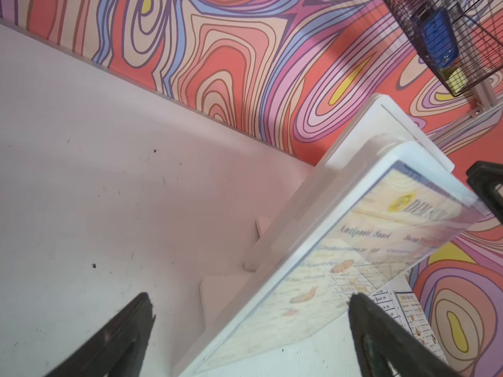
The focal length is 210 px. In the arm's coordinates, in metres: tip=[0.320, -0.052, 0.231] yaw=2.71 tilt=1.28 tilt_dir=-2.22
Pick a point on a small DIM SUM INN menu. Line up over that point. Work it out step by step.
Small DIM SUM INN menu: pixel (405, 217)
Where the gripper would land: (132, 356)
Gap right in the image ≈ 0.119 m
Gap up in the image ≈ 0.066 m
Image right, in the arm's axes = (cos(yaw), sin(yaw)) = (cos(2.71), sin(2.71)) = (-0.908, 0.418)
Image up, in the arm's axes = (-sin(yaw), cos(yaw)) = (-0.418, -0.908)
Move = gap right × image right + gap up × image up = 0.119 × (-0.908, 0.418) + 0.066 × (-0.418, -0.908) = (-0.136, -0.010) m
Goal = tip + move = (0.320, -0.052) + (-0.136, -0.010) = (0.184, -0.062) m
Length of the move = √((-0.136)² + (-0.010)²) = 0.136 m
Already lined up (within 0.02 m)? 0.136 ≥ 0.02, so no
